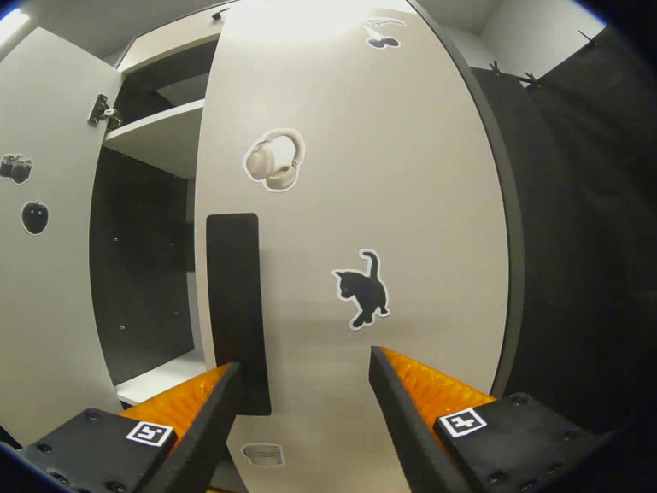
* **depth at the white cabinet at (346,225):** 20.3 cm
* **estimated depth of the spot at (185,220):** 55.4 cm
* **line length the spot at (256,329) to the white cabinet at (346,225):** 10.6 cm
